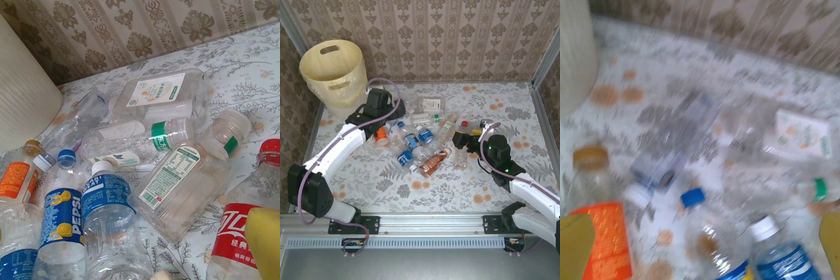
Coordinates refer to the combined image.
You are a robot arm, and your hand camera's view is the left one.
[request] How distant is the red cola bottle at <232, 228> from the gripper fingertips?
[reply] ~14 centimetres
